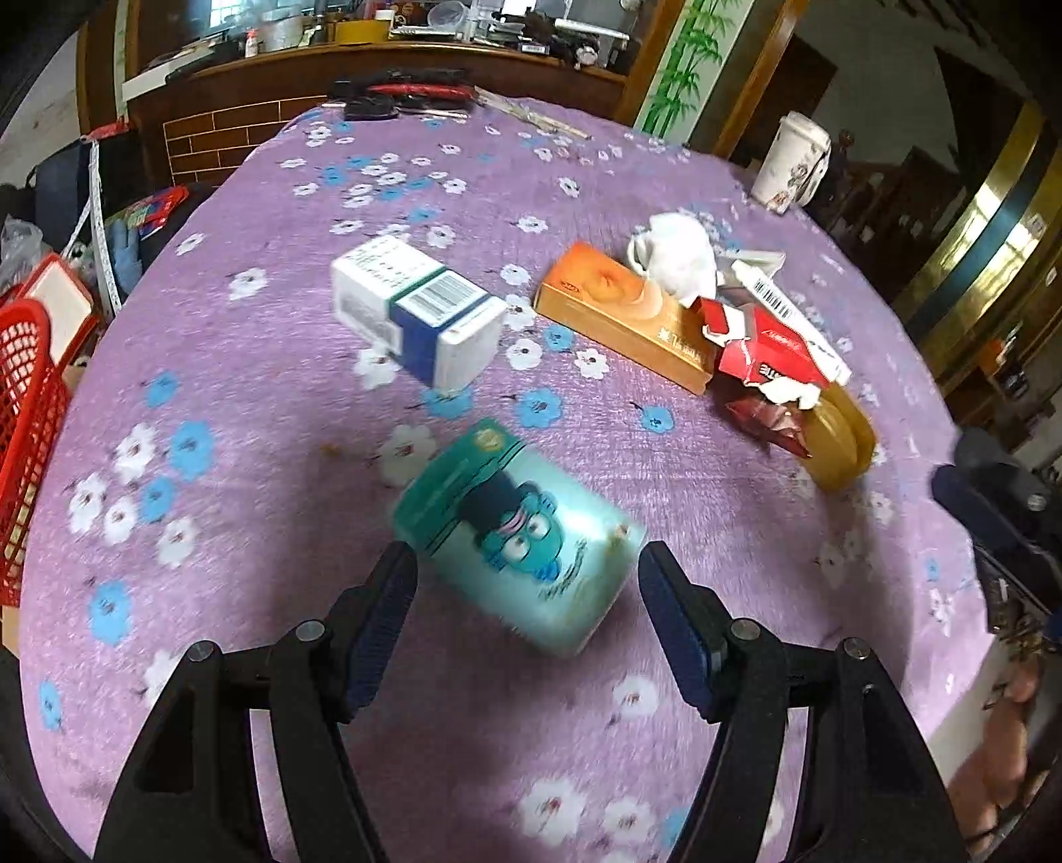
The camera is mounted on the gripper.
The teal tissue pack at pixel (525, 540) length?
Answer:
7.7 centimeters
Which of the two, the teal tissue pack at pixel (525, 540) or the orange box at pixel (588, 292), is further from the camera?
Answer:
the orange box
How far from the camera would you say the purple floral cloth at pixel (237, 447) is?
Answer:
13.5 centimeters
